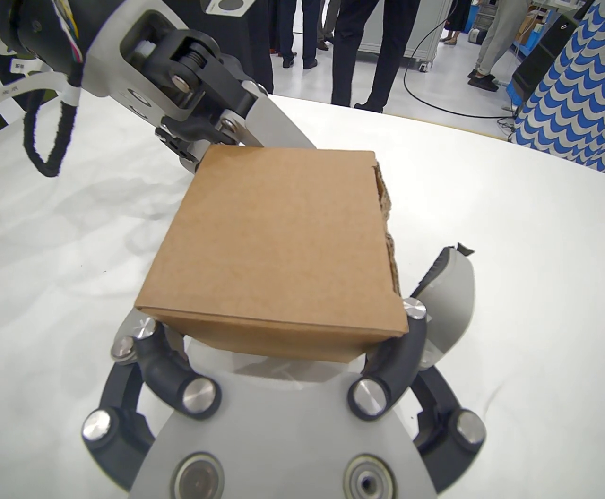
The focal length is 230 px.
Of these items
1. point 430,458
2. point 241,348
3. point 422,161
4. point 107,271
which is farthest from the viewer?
point 422,161

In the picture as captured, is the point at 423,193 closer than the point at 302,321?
No

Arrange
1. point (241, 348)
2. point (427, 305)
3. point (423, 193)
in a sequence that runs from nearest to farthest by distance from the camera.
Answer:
1. point (427, 305)
2. point (241, 348)
3. point (423, 193)

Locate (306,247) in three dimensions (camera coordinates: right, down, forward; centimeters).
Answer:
(0.4, 0.4, 8.0)

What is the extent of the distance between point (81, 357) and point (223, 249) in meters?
0.14

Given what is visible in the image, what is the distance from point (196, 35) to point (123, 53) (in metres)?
0.03

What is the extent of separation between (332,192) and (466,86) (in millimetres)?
2866

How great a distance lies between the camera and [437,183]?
0.725ft

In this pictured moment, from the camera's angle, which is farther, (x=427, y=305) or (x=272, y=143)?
(x=272, y=143)

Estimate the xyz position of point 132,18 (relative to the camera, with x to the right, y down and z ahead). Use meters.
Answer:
(-0.069, -0.093, 0.088)

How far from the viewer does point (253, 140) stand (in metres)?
0.11

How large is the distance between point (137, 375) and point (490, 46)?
3041mm

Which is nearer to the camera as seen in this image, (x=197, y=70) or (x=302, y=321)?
(x=302, y=321)

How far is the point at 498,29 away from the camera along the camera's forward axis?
1.69 m

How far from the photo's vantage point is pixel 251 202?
9.2 cm

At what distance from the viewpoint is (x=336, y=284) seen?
0.235 ft

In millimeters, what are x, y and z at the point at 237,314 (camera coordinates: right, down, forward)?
(-17, 23, 67)

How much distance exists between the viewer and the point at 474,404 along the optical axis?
11.7cm

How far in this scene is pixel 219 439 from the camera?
0.05 metres

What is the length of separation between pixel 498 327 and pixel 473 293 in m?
0.11

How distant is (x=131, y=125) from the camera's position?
0.946ft

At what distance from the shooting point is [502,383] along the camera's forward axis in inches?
4.81

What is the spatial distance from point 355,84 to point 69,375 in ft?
7.73
